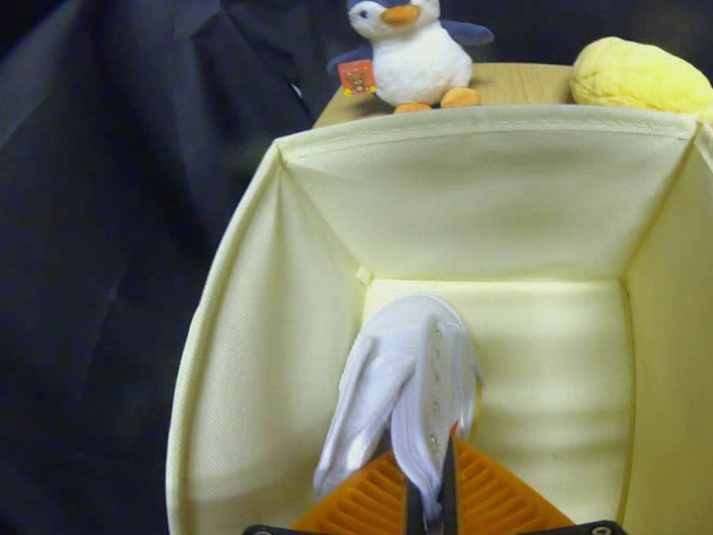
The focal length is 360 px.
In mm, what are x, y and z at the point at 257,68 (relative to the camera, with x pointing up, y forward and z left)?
(485, 634, 237)

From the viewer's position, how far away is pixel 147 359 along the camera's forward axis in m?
0.58

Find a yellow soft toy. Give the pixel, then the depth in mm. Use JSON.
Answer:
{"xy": [640, 76], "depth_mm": 207}

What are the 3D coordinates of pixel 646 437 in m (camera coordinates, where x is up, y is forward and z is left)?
(-0.117, 0.139, -0.171)

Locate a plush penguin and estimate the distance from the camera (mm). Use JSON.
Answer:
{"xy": [410, 46], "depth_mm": 308}

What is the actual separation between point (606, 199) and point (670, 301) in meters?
0.08

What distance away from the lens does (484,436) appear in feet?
0.68

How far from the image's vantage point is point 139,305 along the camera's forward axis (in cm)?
59.7

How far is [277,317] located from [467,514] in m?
0.13

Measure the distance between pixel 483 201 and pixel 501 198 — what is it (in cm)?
1.0

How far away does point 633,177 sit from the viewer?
0.446ft

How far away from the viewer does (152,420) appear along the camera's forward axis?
0.53 metres

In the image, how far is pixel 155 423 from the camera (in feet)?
1.75

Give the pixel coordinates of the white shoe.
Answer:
[404, 384]

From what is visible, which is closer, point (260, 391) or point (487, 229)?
point (260, 391)

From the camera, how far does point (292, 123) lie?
29.81 inches

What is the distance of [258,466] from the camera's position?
139 mm

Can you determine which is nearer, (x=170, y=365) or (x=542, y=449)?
(x=542, y=449)

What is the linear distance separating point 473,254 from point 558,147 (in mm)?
109

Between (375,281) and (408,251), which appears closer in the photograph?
(408,251)
